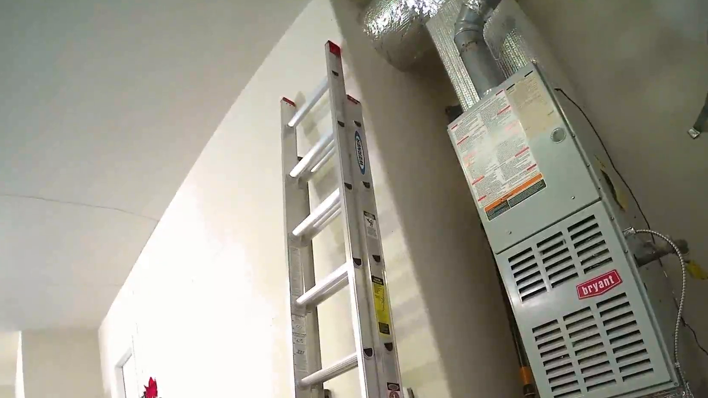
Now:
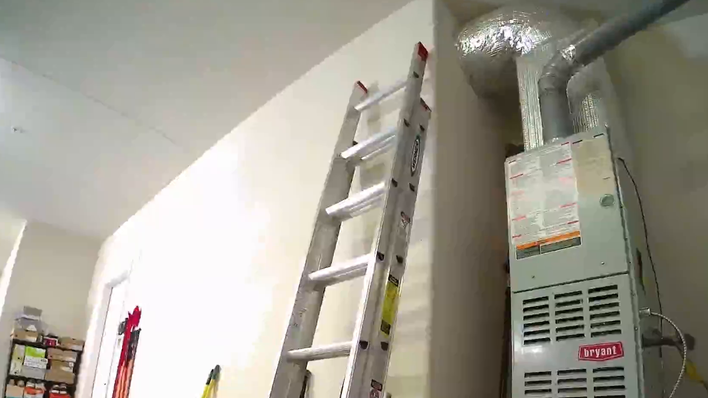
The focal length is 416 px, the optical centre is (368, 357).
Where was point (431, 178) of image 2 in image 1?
[382, 169]
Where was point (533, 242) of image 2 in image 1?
[499, 198]
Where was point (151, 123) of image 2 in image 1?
[105, 202]
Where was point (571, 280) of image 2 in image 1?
[548, 224]
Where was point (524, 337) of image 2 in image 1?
[521, 294]
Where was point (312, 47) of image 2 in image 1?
[229, 80]
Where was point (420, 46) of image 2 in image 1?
[330, 44]
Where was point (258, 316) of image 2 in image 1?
[263, 352]
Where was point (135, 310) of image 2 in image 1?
[150, 381]
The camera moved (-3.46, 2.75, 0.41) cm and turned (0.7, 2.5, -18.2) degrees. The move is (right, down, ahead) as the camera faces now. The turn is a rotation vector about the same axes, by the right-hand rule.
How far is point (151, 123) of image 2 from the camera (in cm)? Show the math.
Same point in image 1: (105, 202)
Lens distortion: too large to triangulate
Depth by eye ≈ 268.8 cm
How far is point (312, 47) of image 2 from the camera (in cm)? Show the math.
Same point in image 1: (229, 80)
Lens distortion: too large to triangulate
Depth by eye ≈ 212.7 cm
